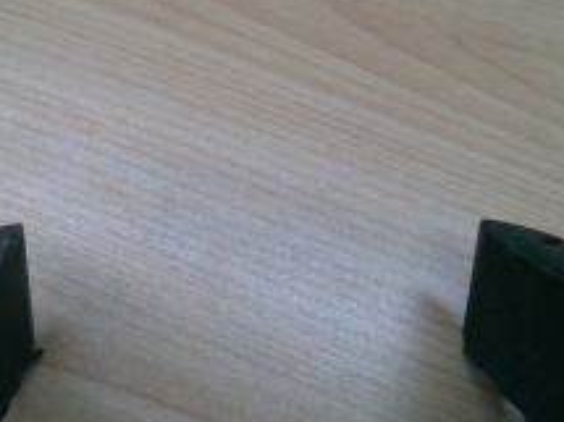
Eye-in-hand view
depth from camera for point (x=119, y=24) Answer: 13.6 centimeters
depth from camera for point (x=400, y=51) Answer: 14.1 centimeters
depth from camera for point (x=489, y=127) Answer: 13.3 centimeters
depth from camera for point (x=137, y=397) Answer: 9.5 centimeters
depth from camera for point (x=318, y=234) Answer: 11.4 centimeters
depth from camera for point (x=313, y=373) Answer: 10.1 centimeters
